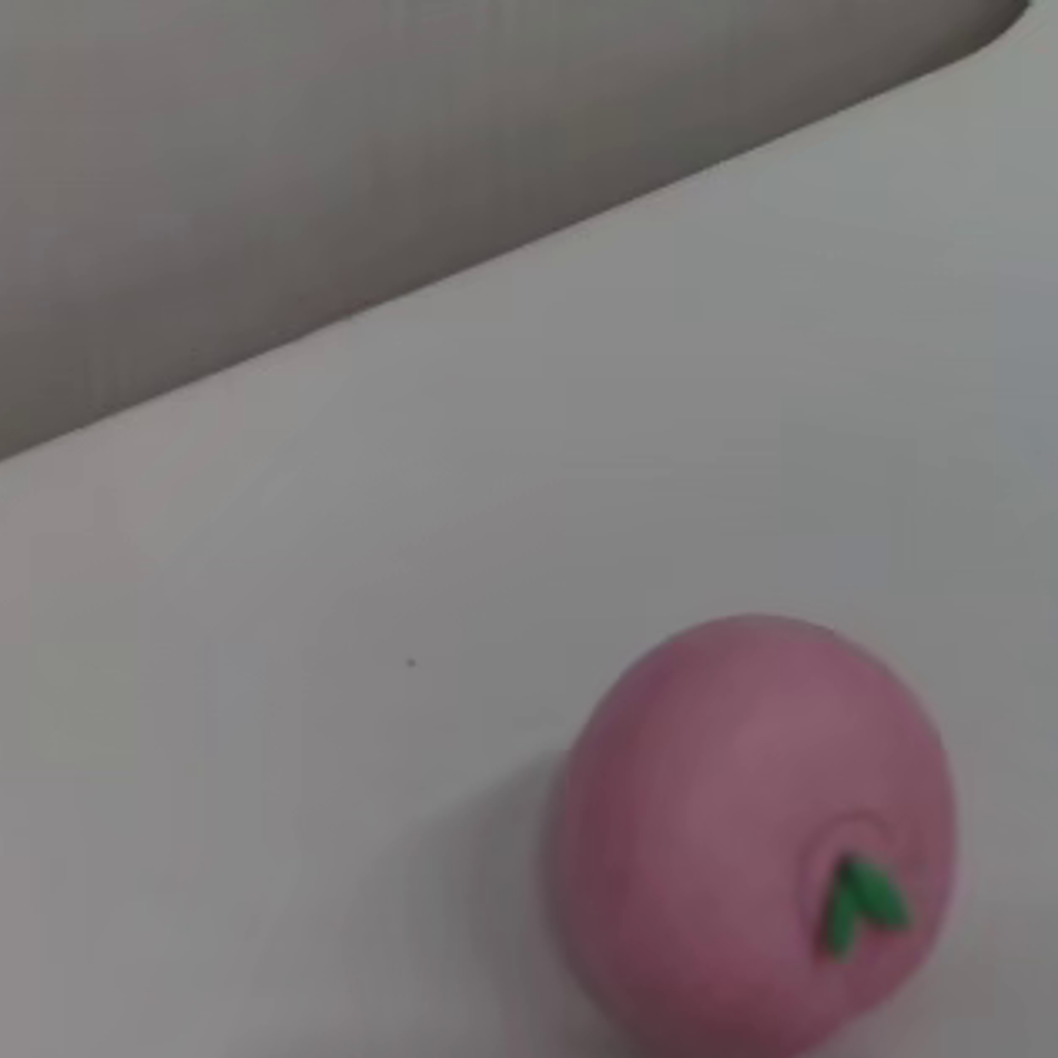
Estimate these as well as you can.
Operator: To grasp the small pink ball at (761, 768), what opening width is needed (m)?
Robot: 0.064
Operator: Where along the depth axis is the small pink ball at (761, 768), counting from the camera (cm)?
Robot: 28.5
